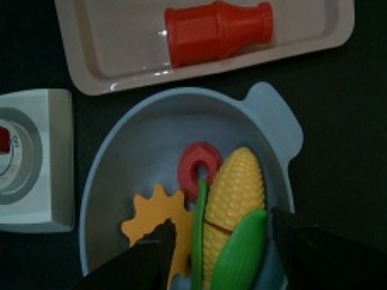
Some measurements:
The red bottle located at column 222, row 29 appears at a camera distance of 19.3 centimetres.
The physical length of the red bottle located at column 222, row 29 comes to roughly 7.9 centimetres.
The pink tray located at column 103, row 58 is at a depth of 20.9 centimetres.
